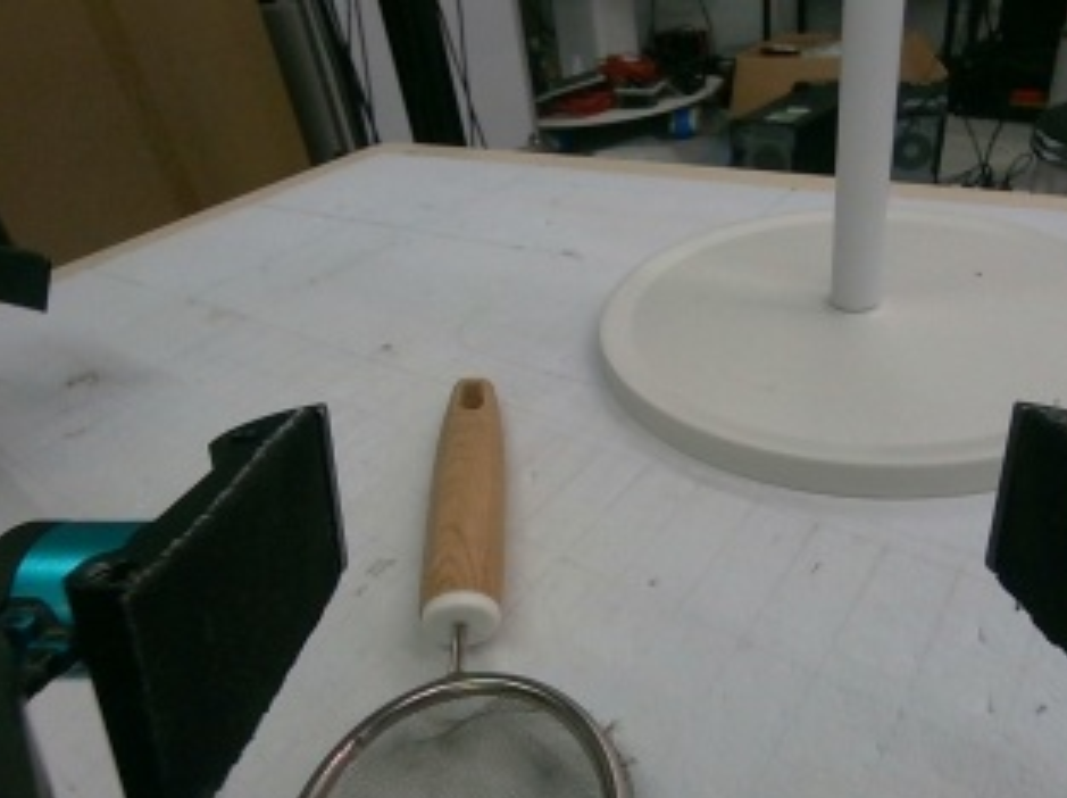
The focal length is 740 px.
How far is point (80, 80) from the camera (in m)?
1.615
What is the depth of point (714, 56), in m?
3.110
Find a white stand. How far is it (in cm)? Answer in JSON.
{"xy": [843, 400], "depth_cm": 23.9}
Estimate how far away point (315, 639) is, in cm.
20.3
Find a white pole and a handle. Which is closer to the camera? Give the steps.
White pole: at (870, 213), depth ≈ 26.7 cm
Handle: at (461, 571), depth ≈ 19.1 cm
Depths: 19.1 < 26.7
Answer: handle
